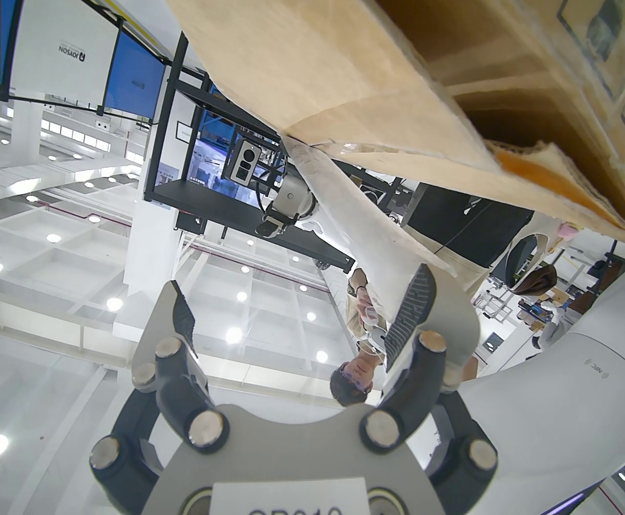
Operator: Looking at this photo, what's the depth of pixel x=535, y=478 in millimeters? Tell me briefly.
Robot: Roughly 290 mm.
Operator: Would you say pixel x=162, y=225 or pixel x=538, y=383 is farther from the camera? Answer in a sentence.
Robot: Pixel x=162, y=225 is the more distant one.
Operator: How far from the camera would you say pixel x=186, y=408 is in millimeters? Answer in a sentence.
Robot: It's roughly 61 mm from the lens.
